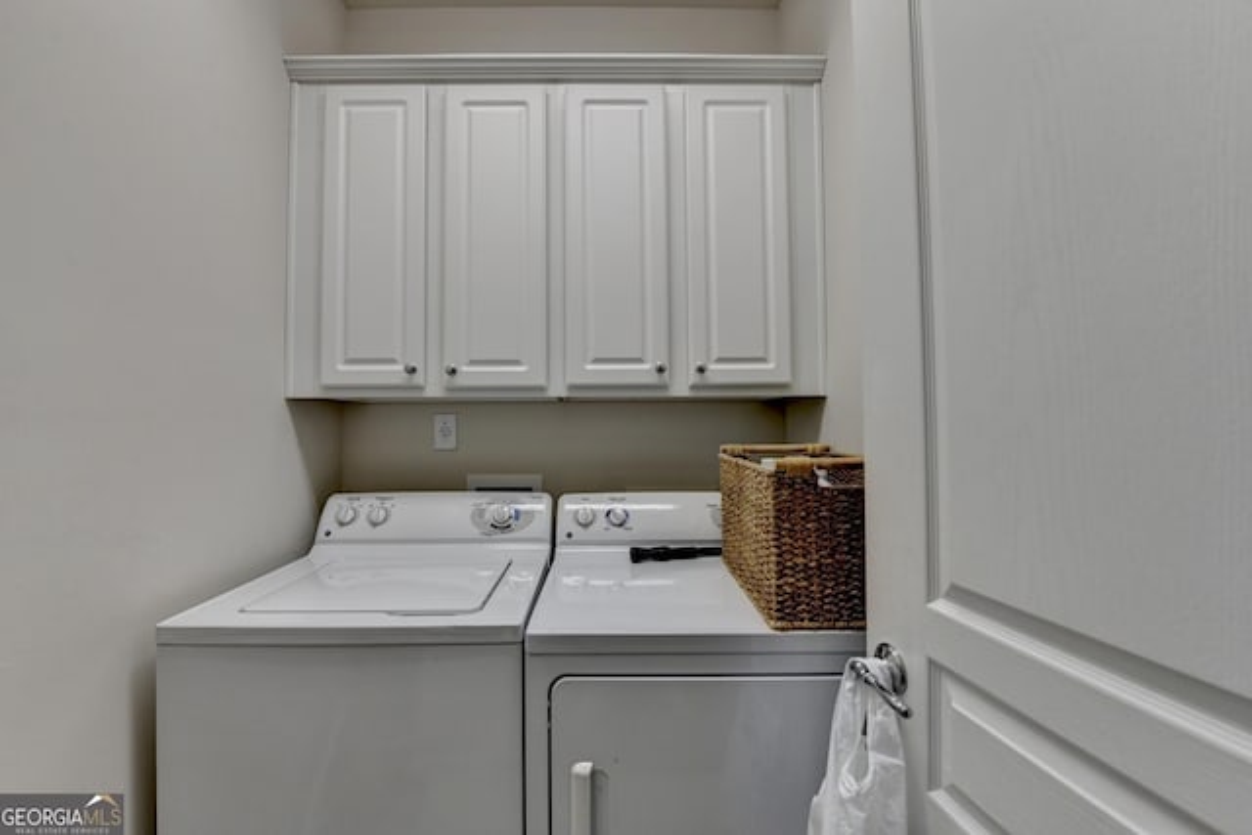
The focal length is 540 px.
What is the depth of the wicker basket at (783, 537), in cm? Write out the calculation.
Edges: (792, 443), (792, 630)
Physical size ~ 34.7 cm
Size in the image = 630 - 443 = 187 px
Depth = focal length * physical size / size in the image = 540 * 34.7 / 187 = 100.2 cm
